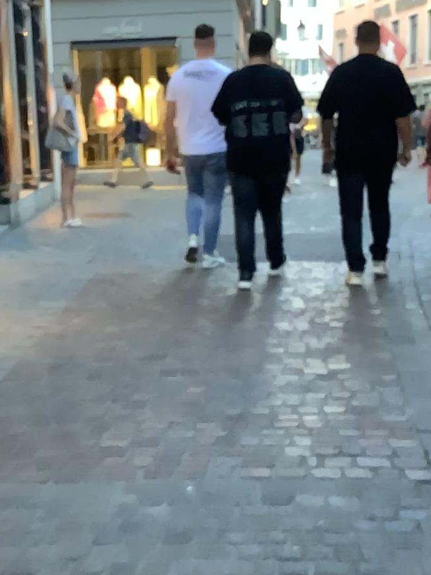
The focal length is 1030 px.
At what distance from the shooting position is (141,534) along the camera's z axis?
3055 mm

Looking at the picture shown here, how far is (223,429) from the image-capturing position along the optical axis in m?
4.08

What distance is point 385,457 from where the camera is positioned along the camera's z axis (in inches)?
146

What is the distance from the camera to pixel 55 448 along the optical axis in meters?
3.89

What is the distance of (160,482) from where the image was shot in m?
3.51

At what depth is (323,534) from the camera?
119 inches
